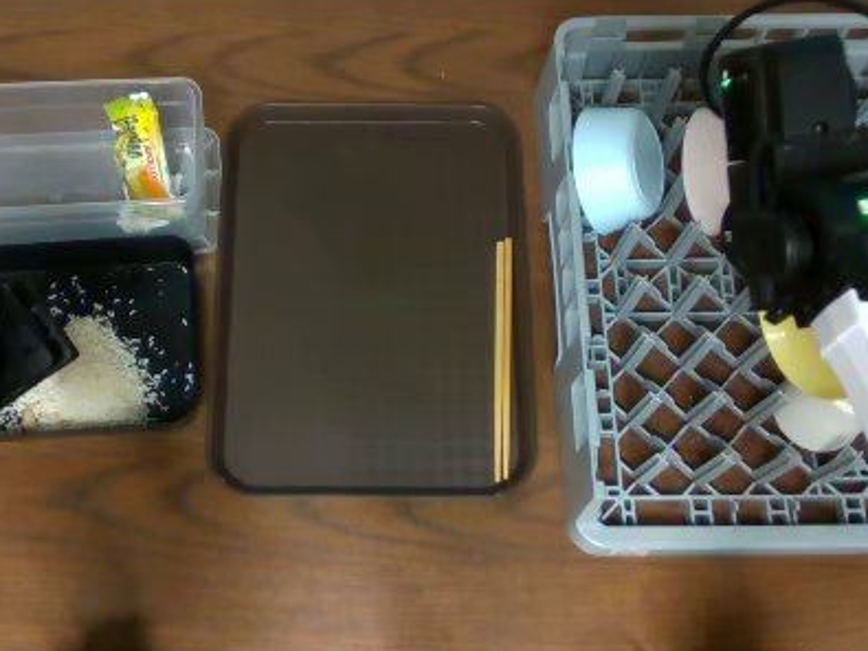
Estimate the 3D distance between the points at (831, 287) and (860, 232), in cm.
2.8
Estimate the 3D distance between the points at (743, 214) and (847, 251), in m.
0.102
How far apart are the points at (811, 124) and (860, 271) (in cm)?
9.9
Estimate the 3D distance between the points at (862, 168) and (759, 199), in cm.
5.1
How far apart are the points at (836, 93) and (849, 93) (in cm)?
0.7
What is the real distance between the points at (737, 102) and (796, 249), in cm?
11.1
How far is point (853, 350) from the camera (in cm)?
46.2
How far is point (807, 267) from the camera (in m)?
0.477
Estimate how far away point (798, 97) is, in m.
0.510
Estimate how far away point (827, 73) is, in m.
0.510
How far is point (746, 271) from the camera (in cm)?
56.3
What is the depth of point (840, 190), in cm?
47.1
